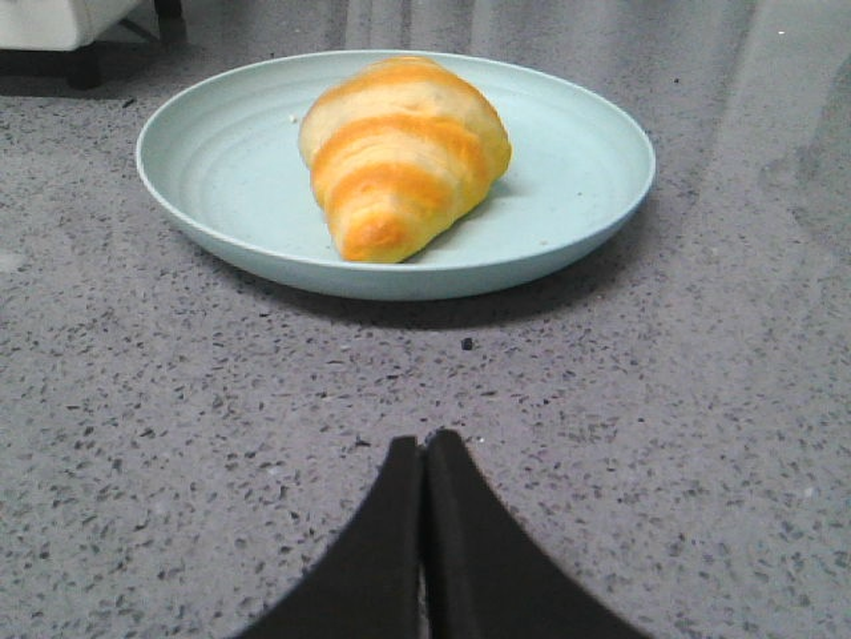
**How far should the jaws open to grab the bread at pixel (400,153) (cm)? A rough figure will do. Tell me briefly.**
I'd estimate 8 cm.

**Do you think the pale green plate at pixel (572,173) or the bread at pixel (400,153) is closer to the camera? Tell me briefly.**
The bread is closer.

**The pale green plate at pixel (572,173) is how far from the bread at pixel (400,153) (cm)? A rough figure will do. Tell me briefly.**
~9 cm

